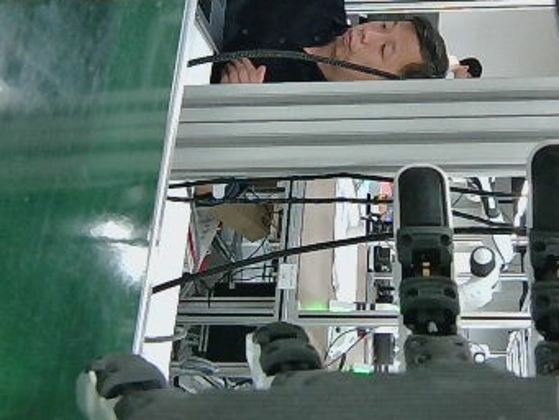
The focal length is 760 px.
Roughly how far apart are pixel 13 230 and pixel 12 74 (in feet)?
0.14

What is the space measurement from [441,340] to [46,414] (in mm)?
123

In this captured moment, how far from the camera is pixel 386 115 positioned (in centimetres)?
50.5

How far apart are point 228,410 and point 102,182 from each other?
188mm

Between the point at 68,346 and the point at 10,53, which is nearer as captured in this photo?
the point at 10,53

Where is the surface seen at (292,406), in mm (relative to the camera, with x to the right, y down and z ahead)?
(2, 28, 111)

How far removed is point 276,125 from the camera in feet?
1.69

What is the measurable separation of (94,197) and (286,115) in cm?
25.6

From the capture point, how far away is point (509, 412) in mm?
103

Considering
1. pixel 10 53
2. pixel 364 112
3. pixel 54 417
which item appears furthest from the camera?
pixel 364 112

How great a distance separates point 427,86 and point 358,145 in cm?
6.3

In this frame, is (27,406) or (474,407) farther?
(27,406)

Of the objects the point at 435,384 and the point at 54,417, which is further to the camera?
the point at 54,417

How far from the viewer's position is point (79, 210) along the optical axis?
0.27 meters

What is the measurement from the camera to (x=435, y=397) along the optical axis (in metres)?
0.11

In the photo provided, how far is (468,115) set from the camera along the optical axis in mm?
496

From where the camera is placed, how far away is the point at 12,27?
0.725ft

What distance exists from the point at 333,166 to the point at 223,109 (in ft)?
0.28

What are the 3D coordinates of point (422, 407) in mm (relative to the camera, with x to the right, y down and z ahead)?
(21, 28, 110)

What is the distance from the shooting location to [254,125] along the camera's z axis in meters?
0.52

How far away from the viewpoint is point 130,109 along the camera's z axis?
1.020ft

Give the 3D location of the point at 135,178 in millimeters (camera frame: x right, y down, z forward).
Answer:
(-58, -13, 318)

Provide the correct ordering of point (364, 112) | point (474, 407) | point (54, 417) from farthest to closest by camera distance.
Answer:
point (364, 112), point (54, 417), point (474, 407)
